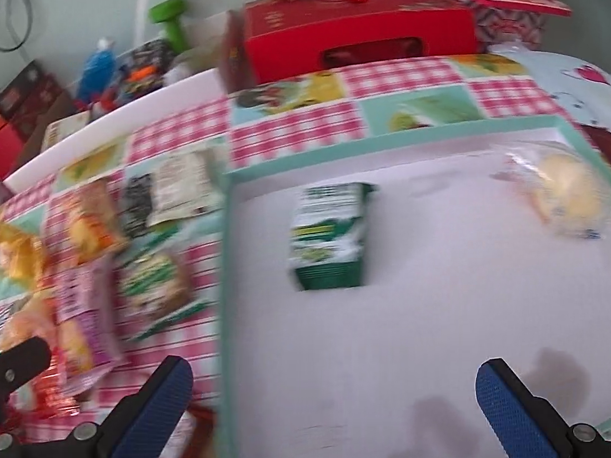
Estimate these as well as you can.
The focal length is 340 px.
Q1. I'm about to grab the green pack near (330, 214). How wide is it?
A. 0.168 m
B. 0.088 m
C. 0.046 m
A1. C

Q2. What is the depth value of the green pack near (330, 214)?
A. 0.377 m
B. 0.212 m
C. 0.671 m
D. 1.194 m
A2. B

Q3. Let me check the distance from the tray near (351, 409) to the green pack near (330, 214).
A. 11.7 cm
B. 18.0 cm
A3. A

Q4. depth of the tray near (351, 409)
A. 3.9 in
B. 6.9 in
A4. B

